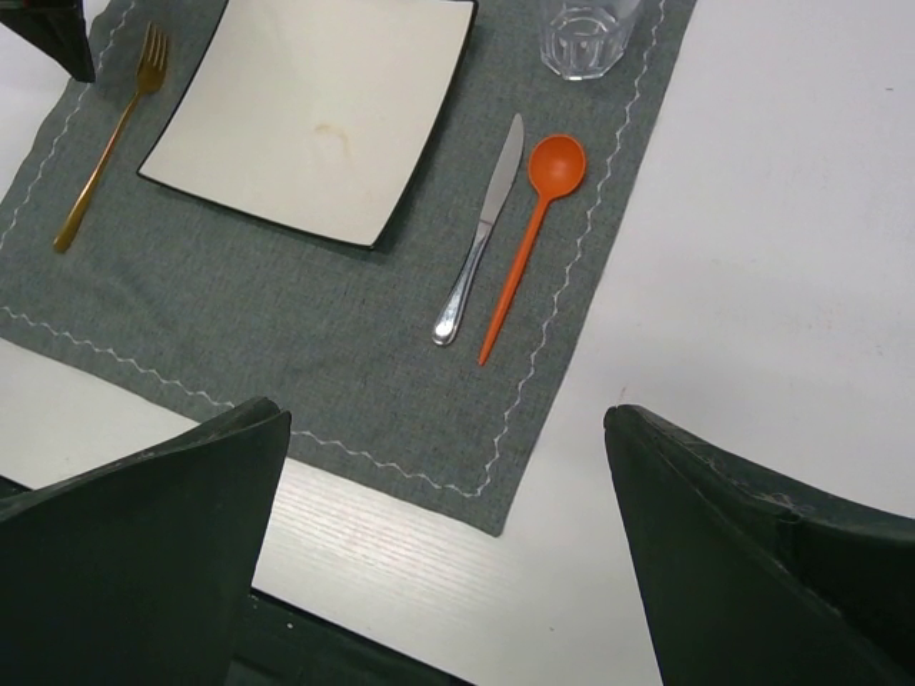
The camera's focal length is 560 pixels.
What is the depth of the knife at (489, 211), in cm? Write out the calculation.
Actual span ~ 18.1 cm
Edge pixels: (439, 345), (523, 124)
Span in pixels = sqrt((523 - 439)**2 + (345 - 124)**2) = 236 px
Distance = focal length * actual span / span in pixels = 560 * 18.1 / 236 = 42.9 cm
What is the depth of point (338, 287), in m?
0.42
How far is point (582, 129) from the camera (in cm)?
42.3
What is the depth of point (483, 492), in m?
0.38
